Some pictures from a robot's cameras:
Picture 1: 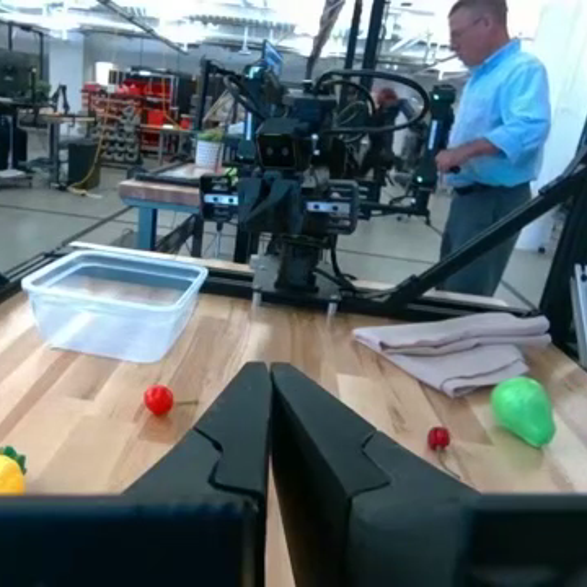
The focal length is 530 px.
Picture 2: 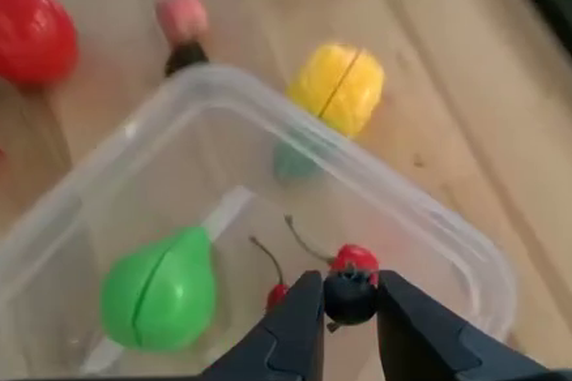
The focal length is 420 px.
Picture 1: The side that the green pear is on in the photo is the right.
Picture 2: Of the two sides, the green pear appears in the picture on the left.
